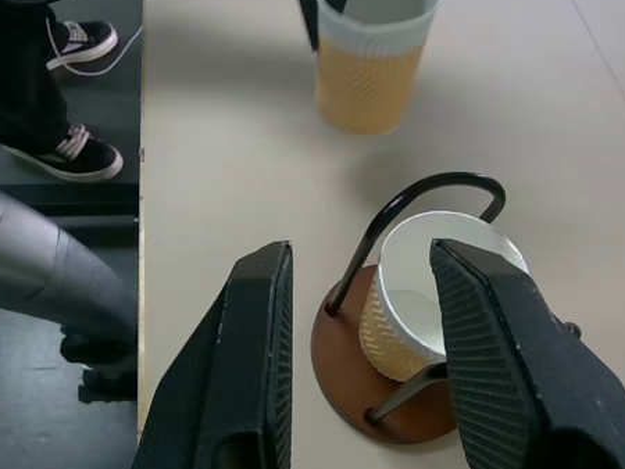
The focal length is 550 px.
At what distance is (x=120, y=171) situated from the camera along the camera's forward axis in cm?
117.5

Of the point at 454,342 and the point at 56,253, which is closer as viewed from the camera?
the point at 454,342

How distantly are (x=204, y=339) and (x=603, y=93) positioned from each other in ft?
1.601

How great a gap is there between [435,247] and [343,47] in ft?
0.681

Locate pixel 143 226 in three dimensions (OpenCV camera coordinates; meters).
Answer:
(-0.108, -0.005, 0.348)

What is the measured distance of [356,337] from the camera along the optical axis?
12.89 inches

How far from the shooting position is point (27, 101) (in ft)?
3.189

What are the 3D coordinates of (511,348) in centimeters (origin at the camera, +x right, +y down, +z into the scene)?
(2.5, 1.4, 7.0)

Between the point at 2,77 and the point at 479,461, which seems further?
the point at 2,77

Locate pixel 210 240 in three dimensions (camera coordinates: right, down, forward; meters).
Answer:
(-0.065, 0.004, 0.350)

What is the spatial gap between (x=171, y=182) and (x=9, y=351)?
2.669 feet

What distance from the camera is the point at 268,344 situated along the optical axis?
0.069 metres

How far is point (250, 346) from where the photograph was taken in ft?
0.227

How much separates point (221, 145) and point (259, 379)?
1.097 ft

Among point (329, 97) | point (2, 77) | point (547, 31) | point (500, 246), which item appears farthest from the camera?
point (2, 77)

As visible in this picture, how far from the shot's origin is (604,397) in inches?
2.50

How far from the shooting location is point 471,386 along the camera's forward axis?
0.082m

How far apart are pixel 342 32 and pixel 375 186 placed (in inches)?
5.18

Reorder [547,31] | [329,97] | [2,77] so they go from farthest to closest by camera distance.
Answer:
[2,77], [547,31], [329,97]

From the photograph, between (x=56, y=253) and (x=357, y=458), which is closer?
(x=357, y=458)

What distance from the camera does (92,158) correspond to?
112.8cm

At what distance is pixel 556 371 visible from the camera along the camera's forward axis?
66 millimetres

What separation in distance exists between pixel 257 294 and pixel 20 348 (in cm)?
107.7
